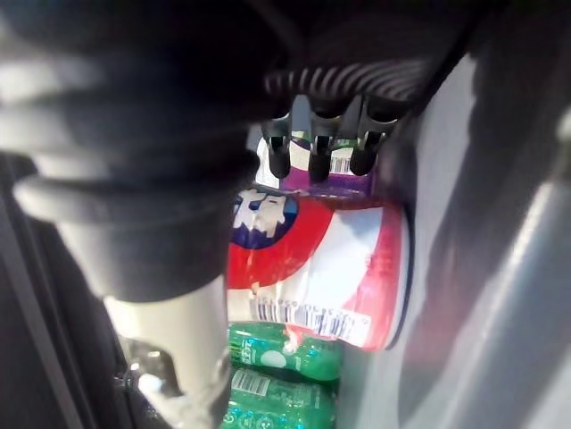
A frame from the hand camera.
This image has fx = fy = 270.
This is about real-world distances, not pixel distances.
What's the spatial distance between the point at <168, 309> and the point at <509, 101>?
Answer: 8.3 centimeters
What's the spatial distance between the point at <135, 352> and the point at <442, 141>?
Answer: 10.1 centimeters
What's the spatial distance between the point at <306, 85> and the point at <293, 241>?
Answer: 5.6 centimeters
depth of the point at <509, 101>
Answer: 5.1 centimeters
How far away from the viewer does the point at <293, 241> sit?
Answer: 10.3 centimeters
Would you say the point at <168, 309> sits under 10 centimeters away from the camera? Write 1 for yes and 0 for no.
Answer: 1
For this image, determine the depth of the point at <442, 141>.
Answer: 7.7 centimeters
